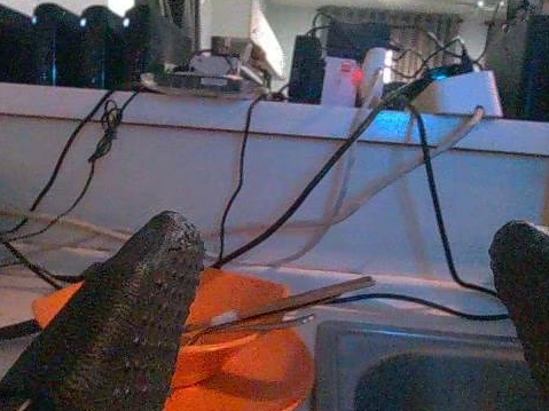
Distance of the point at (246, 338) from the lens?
34.1 cm
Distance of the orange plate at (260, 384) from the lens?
36.8 cm
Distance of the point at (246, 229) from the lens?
54.2 cm
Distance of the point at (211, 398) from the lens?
34.7 cm
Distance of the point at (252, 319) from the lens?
36.8 cm
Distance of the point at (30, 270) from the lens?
57.4 cm
